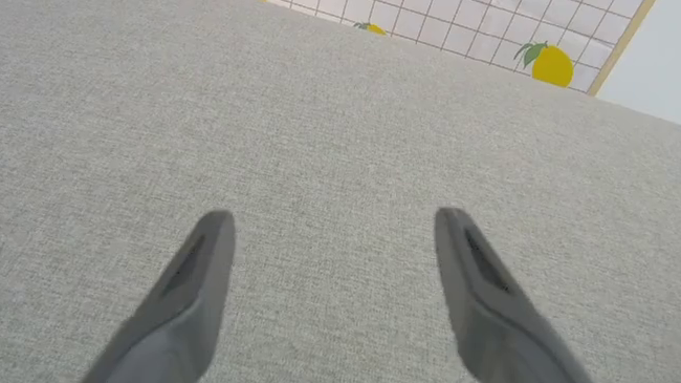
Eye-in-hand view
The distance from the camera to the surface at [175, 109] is 279 millimetres.
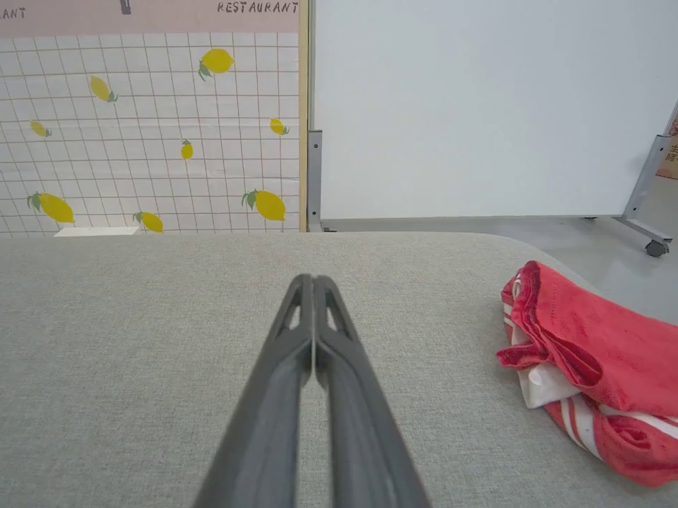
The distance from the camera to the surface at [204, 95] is 784 millimetres.
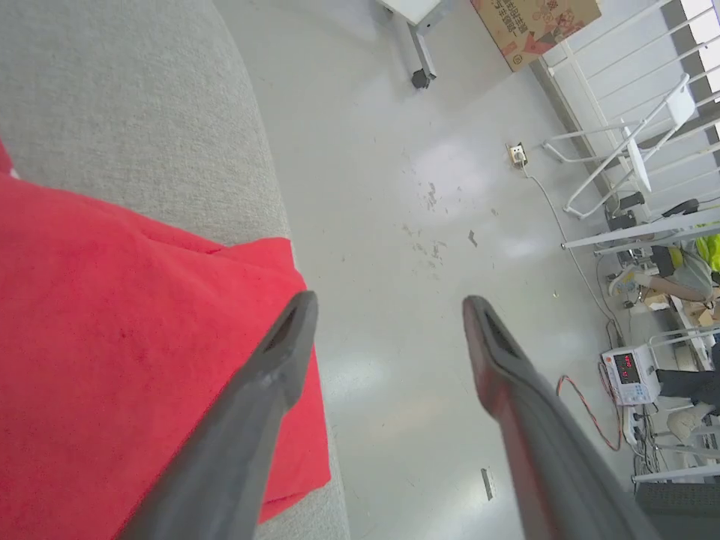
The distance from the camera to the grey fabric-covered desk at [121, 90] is 194 millimetres.
